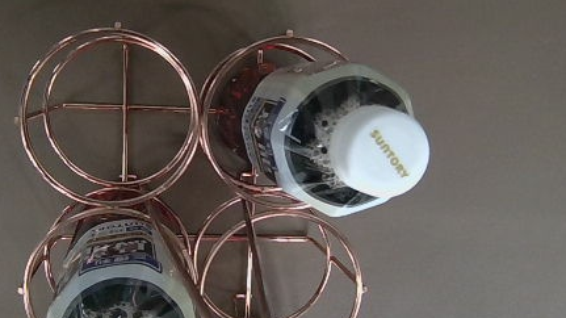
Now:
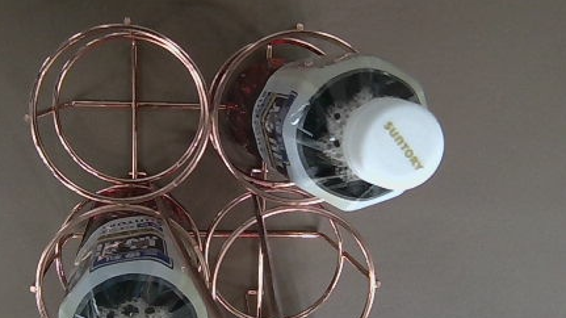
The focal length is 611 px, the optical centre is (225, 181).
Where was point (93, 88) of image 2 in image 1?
[84, 92]
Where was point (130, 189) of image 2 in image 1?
[120, 192]
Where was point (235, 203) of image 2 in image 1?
[225, 206]
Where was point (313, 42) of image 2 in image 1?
[303, 48]
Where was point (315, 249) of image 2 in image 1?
[304, 253]
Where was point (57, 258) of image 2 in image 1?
[45, 260]
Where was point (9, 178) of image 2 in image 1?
[0, 181]
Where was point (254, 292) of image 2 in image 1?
[242, 296]
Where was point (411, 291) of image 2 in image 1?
[401, 294]
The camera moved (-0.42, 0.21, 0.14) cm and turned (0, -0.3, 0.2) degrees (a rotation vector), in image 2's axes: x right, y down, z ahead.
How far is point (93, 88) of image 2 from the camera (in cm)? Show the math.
Match in image 1: (84, 92)
Lens distortion: small
Without the rotation = (84, 92) rotated by (0, 0.3, -0.2) degrees = (87, 93)
Disparity in x = 87 − 93 = -6 px, too small to triangulate
Depth by eye ≈ 40.1 cm
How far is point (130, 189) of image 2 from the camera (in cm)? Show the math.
Match in image 1: (120, 192)
Lens distortion: small
Without the rotation = (120, 192) rotated by (0, 0.3, -0.2) degrees = (123, 192)
Disparity in x = 123 − 130 = -7 px, too small to triangulate
Depth by eye ≈ 40.4 cm
